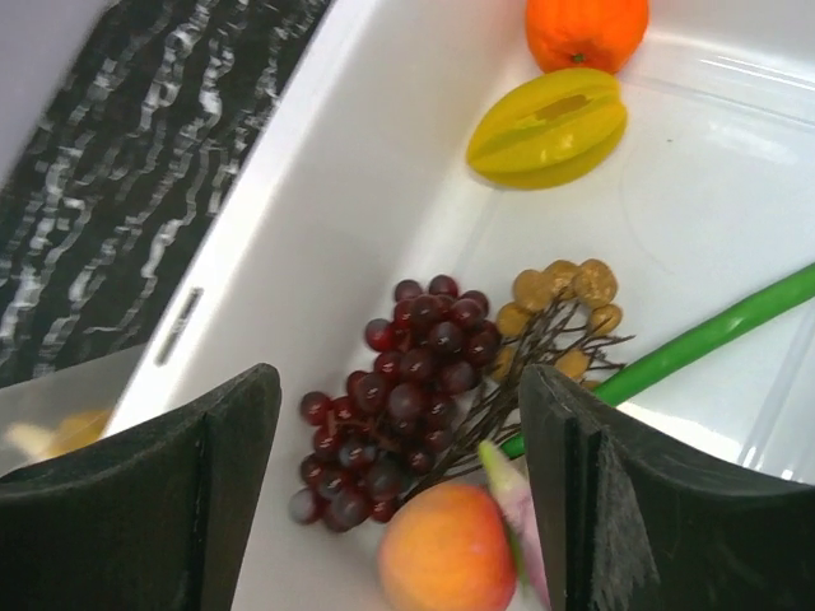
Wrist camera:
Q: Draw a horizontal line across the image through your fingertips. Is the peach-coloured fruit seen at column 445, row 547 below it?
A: Yes.
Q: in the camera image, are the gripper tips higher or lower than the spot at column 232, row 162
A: Lower.
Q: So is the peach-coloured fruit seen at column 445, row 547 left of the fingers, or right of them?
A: Right.
